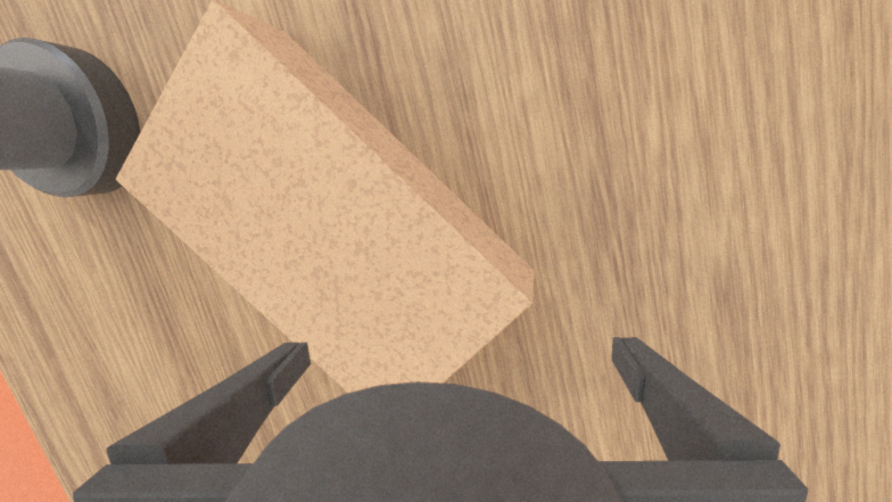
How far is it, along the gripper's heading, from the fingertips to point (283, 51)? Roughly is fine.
3 inches

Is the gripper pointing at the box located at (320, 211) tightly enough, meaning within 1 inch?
no

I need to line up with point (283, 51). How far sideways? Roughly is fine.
left 3 inches

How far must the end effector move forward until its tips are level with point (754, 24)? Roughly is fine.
3 inches

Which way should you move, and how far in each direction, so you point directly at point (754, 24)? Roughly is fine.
right 5 inches; up 4 inches

